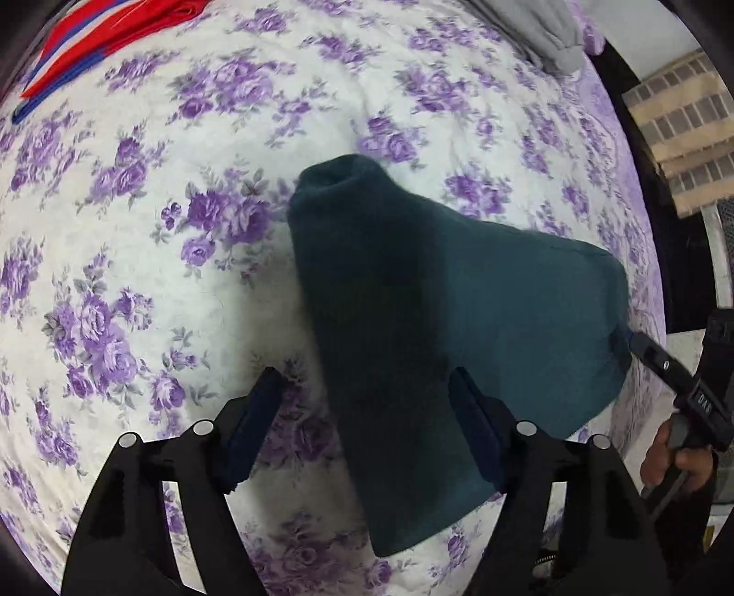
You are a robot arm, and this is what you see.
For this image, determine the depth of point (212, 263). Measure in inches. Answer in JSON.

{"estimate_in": 4.3}

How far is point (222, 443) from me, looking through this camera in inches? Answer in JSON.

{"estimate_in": 2.6}

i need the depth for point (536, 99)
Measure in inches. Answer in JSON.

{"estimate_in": 9.3}

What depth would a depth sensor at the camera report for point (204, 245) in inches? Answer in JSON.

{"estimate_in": 4.3}

